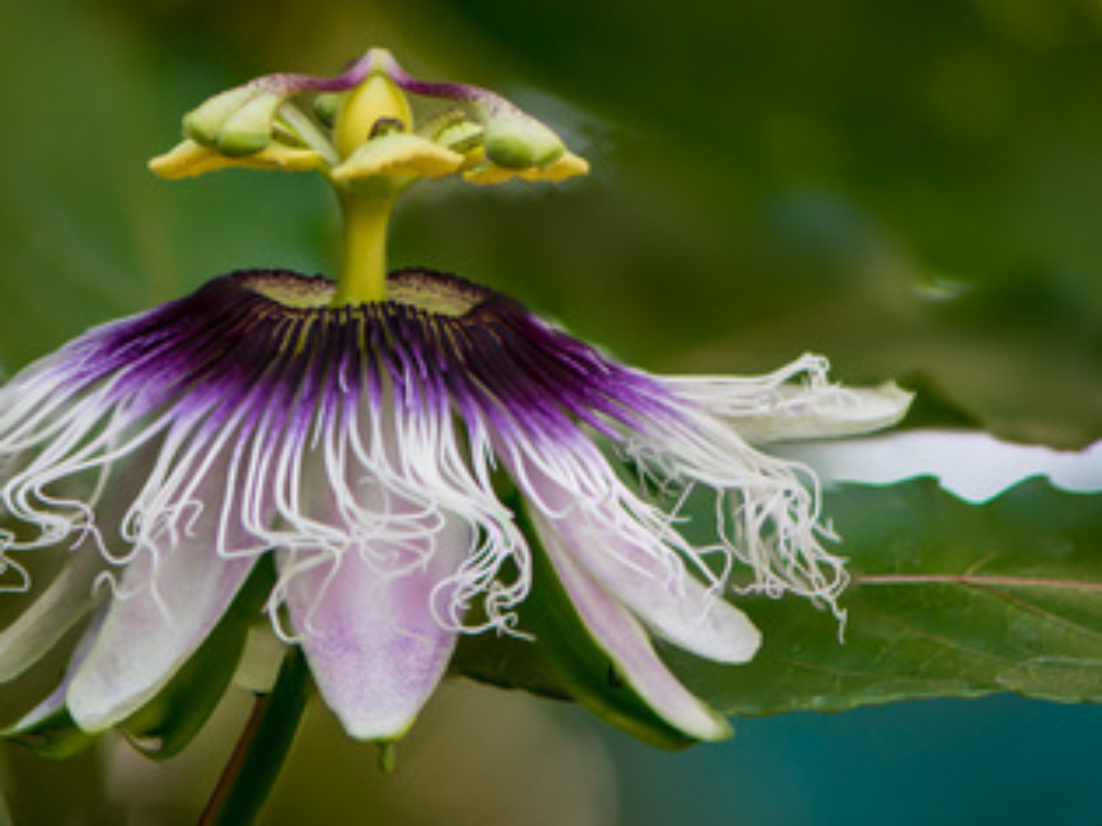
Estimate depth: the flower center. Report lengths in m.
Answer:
0.201
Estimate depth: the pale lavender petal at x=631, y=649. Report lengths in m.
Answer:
0.176
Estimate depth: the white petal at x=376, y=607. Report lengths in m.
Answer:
0.174
